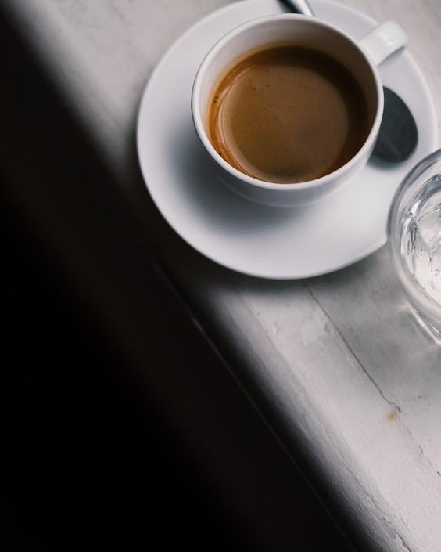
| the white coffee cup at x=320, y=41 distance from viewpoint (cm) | 50.5 |
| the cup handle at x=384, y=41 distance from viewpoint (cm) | 49.9 |
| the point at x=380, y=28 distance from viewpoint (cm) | 49.9 |
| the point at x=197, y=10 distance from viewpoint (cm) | 53.7 |
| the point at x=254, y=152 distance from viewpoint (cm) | 51.2 |
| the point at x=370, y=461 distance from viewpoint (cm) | 49.7 |
